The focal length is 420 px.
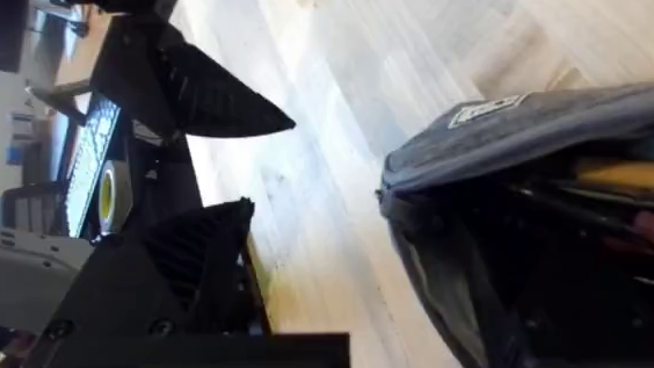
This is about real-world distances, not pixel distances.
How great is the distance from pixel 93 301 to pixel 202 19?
53.0 cm

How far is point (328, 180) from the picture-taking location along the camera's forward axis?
354 millimetres

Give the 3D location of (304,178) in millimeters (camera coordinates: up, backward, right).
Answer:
(5, -380, -20)

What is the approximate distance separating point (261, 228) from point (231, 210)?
264 millimetres

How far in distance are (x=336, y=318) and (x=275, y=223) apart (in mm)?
117

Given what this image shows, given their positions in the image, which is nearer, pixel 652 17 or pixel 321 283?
pixel 652 17

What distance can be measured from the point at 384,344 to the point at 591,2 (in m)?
0.241

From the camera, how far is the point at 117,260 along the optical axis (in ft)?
0.446

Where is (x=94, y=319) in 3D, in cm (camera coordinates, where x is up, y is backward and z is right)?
(-3.6, -11.4, -6.1)

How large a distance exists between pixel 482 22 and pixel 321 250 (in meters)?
0.210

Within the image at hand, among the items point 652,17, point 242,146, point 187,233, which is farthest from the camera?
point 242,146

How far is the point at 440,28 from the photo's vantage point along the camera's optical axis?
0.893 ft

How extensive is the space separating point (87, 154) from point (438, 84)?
2.402 ft

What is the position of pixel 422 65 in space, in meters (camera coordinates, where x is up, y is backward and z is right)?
(0.080, -0.282, 0.064)

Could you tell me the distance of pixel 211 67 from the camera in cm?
23.1

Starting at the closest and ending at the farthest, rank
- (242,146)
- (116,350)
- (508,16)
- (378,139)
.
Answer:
1. (116,350)
2. (508,16)
3. (378,139)
4. (242,146)

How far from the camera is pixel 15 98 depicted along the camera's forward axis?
85.39 inches

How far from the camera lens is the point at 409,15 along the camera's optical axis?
0.962 feet

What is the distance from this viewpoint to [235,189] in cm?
47.7

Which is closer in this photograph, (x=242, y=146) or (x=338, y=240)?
(x=338, y=240)

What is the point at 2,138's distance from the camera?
2153 mm

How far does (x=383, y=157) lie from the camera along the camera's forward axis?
0.308 metres

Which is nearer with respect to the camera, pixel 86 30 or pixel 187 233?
pixel 187 233
